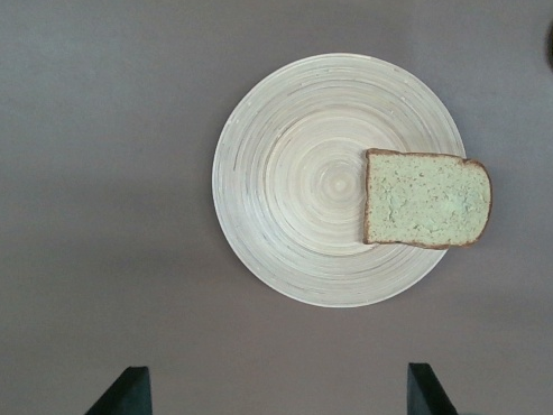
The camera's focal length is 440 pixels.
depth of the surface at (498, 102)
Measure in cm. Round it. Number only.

51

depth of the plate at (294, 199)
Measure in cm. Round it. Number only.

54

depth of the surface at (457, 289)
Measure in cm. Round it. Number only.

55

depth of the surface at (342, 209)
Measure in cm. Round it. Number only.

54

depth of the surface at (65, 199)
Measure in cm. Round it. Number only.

58

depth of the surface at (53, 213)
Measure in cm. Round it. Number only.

58

